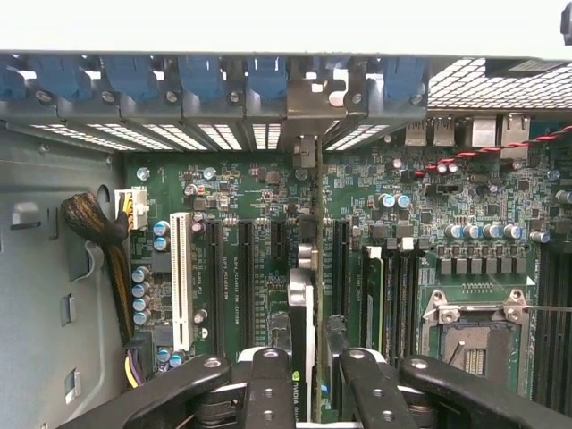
(1) Say the depth of pixel (54, 54). [mm] Tell me briefly.
Solution: Estimated at 76mm.
(2) Say the depth of pixel (71, 37). [mm] Tell me briefly.
Solution: Estimated at 75mm.
(3) Say the depth of pixel (88, 322). [mm] Tell me briefly.
Solution: Estimated at 191mm.
(4) Say the depth of pixel (195, 43). [mm] Tell me briefly.
Solution: Estimated at 76mm.
(5) Say the depth of pixel (506, 29). [mm] Tell me briefly.
Solution: Estimated at 79mm.
(6) Say the depth of pixel (52, 330). [mm] Tell me briefly.
Solution: Estimated at 160mm.
(7) Checking: how far is pixel (23, 21) from my camera right now? [mm] Tell me briefly.
Solution: 74mm or so.
(8) In the actual world, pixel (54, 54) is how far from pixel (88, 322)? [mm] Tell me briefly.
Solution: 158mm
